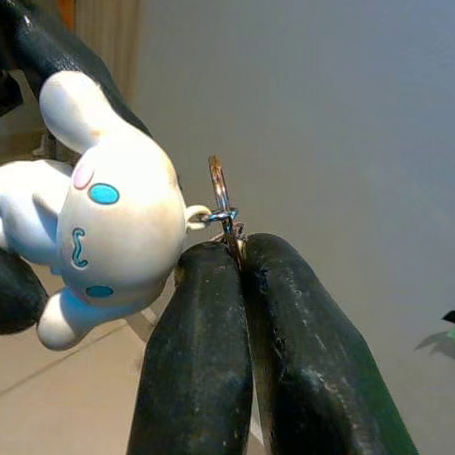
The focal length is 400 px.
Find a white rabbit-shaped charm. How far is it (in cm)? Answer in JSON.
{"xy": [102, 225], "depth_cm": 8.1}
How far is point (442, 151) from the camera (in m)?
0.413
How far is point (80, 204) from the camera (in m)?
0.083
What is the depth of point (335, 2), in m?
0.451
